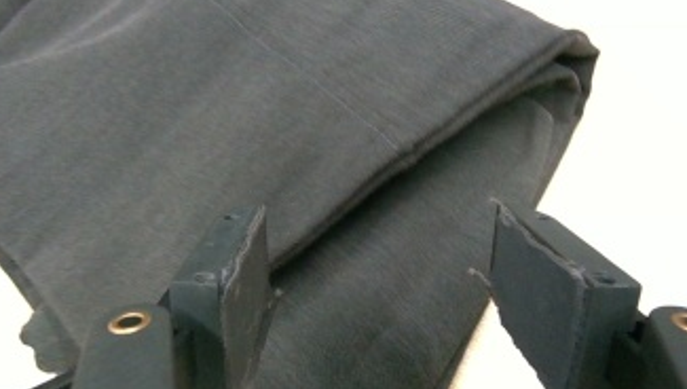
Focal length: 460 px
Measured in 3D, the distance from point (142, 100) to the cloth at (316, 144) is 3 in.
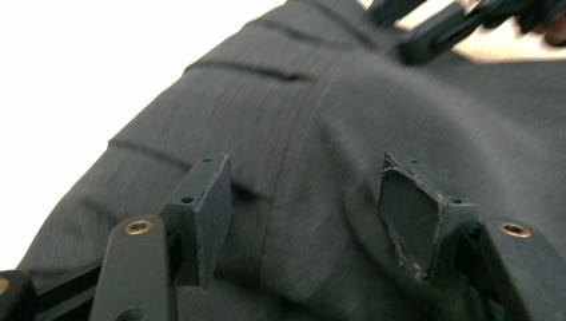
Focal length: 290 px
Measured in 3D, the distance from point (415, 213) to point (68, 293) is 3 in.
